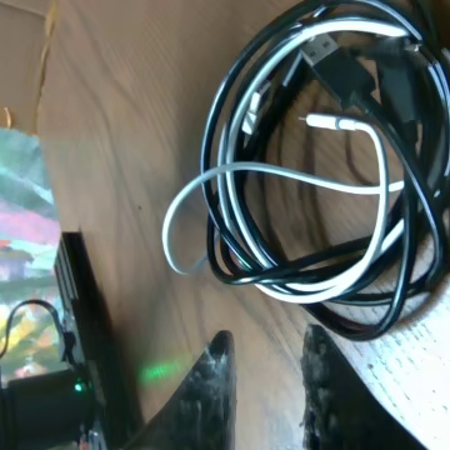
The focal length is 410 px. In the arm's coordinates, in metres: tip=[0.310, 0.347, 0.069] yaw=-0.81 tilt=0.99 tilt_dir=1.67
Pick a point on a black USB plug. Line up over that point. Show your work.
Black USB plug: pixel (344, 76)
Where the gripper would land: (427, 337)
Offset right in the picture ≈ -0.009 m
Offset up in the picture ≈ 0.090 m
Picture right, in the arm's axes = (cos(yaw), sin(yaw)) = (cos(-0.81), sin(-0.81)) = (0.689, -0.724)
Picture up, in the arm's axes = (-sin(yaw), cos(yaw)) = (0.724, 0.689)
Move = offset right · picture right + offset up · picture up = -0.009 · (0.689, -0.724) + 0.090 · (0.724, 0.689) = (0.059, 0.069) m
Target = tip + move = (0.310, 0.347) + (0.059, 0.069) = (0.369, 0.416) m
Distance to move = √(0.059² + 0.069²) = 0.091 m
Lined up before the move (within 0.02 m)? 0.091 ≥ 0.02, so no
